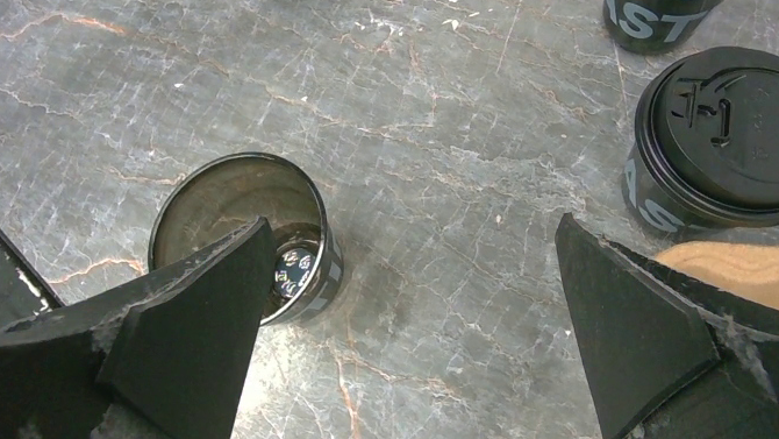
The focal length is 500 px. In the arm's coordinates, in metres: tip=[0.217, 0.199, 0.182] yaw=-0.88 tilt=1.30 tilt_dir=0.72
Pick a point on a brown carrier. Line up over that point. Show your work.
Brown carrier: at (778, 269)
Going straight down, the gripper lands at: (444, 314)
Gap right in the image ≈ 0.156 m
Gap up in the image ≈ 0.006 m
Image right, in the arm's axes = (cos(yaw), sin(yaw)) = (cos(-0.88), sin(-0.88)) = (0.637, -0.771)
Image up, in the arm's axes = (-sin(yaw), cos(yaw)) = (0.771, 0.637)
Move = gap right × image right + gap up × image up = 0.156 × (0.637, -0.771) + 0.006 × (0.771, 0.637) = (0.104, -0.116) m
Target = tip + move = (0.217, 0.199) + (0.104, -0.116) = (0.321, 0.083) m
Length of the move = √(0.104² + (-0.116)²) = 0.156 m
Lined up to begin with (within 0.02 m)? 0.156 ≥ 0.02, so no
